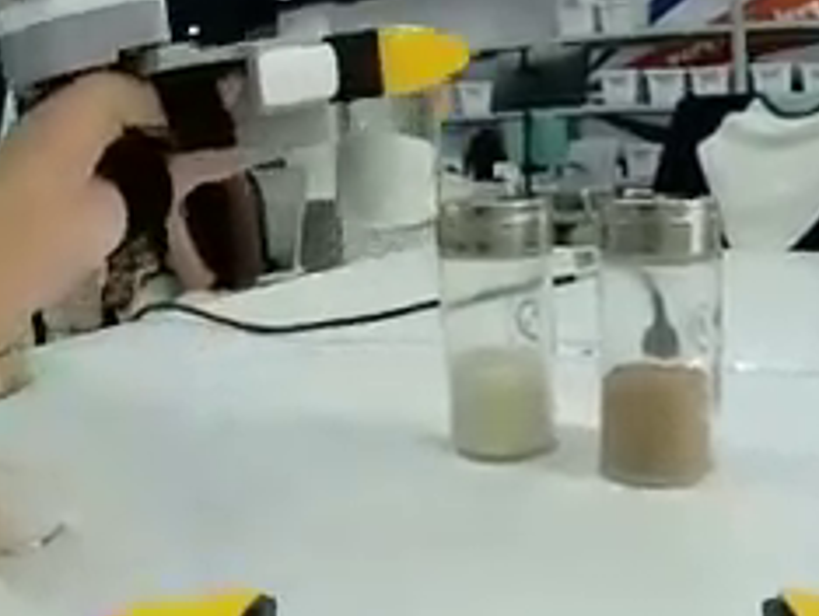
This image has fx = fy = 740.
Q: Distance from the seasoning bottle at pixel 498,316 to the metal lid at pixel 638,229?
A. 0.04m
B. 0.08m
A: B. 0.08m
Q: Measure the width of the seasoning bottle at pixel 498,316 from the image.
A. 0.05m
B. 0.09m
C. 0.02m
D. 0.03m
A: A. 0.05m
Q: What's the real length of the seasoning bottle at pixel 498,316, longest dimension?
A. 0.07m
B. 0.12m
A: B. 0.12m
